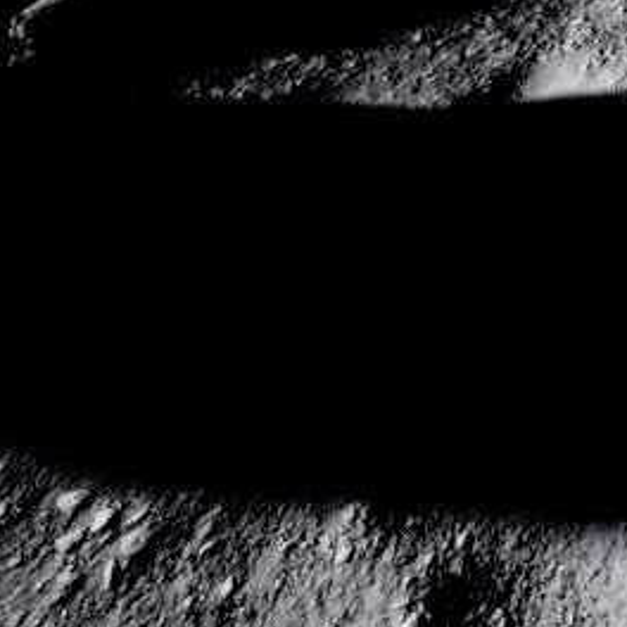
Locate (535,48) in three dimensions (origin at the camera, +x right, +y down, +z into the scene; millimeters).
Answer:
(1067, -1270, 3355)

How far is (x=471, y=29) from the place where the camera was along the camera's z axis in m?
3.78

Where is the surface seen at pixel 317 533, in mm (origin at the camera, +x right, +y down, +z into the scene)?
(28, 440, 1721)

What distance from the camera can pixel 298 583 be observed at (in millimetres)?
1654

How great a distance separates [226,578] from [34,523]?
64 centimetres

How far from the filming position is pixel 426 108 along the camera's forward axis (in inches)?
128

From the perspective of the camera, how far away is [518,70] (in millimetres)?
3227

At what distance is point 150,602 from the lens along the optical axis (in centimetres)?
182

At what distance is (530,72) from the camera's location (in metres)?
3.13

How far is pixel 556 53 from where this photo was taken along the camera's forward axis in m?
3.17

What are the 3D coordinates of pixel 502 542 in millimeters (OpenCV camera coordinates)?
(365, 411, 1470)

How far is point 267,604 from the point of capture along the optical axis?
1.66m

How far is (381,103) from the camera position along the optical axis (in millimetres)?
3427
